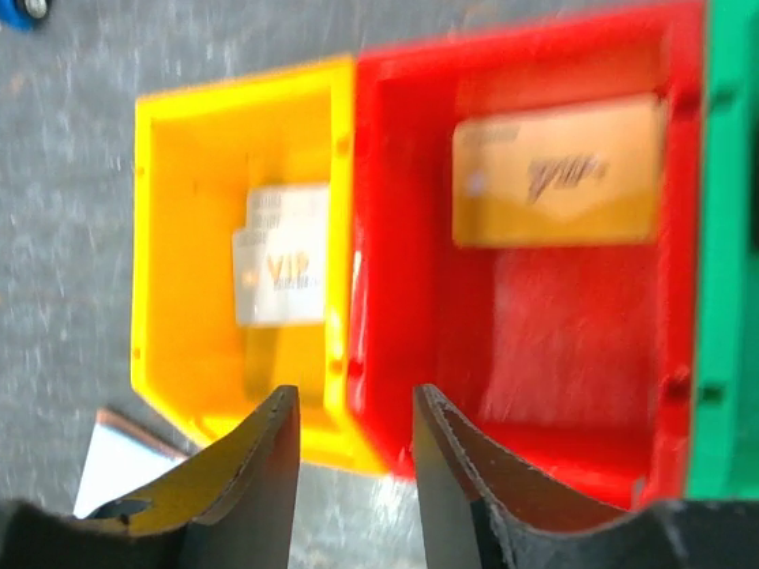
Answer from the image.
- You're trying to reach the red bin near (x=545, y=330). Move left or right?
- Right
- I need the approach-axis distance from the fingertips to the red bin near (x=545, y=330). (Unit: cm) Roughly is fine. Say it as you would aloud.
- Nine centimetres
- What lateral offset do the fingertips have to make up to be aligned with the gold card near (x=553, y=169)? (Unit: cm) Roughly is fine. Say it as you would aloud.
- Eight centimetres to the right
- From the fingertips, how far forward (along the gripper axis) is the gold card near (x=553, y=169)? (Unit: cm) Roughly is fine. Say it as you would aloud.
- Thirteen centimetres
